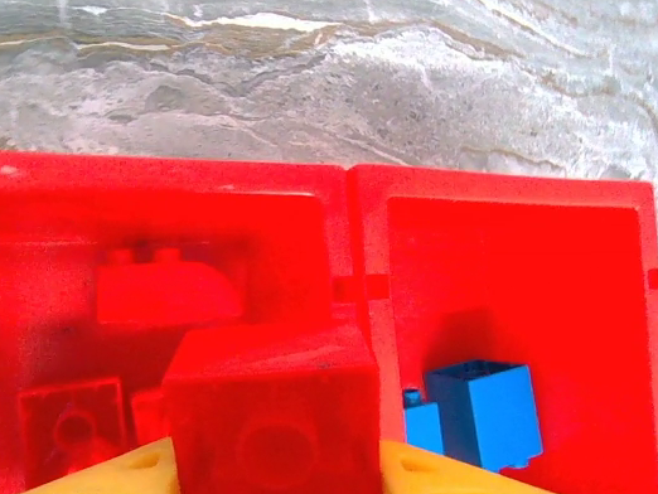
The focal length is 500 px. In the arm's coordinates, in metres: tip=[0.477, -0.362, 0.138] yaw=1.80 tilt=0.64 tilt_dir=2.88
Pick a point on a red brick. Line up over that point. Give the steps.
Red brick: at (275, 432)
Going straight down, the gripper lands at: (281, 467)
Error right in the image ≈ -0.007 m
Error up in the image ≈ 0.010 m
Image right, in the arm's axes = (cos(yaw), sin(yaw)) = (cos(1.80), sin(1.80)) = (-0.227, 0.974)
Image up, in the arm's axes = (-sin(yaw), cos(yaw)) = (-0.974, -0.227)
Move = error right * image right + error up * image up = -0.007 * (-0.227, 0.974) + 0.010 * (-0.974, -0.227) = (-0.008, -0.009) m
Goal = tip + move = (0.477, -0.362) + (-0.008, -0.009) = (0.469, -0.371) m
Length of the move = sqrt((-0.008)^2 + (-0.009)^2) = 0.012 m
Lined up before moving (within 0.02 m)? 0.012 < 0.02, so yes
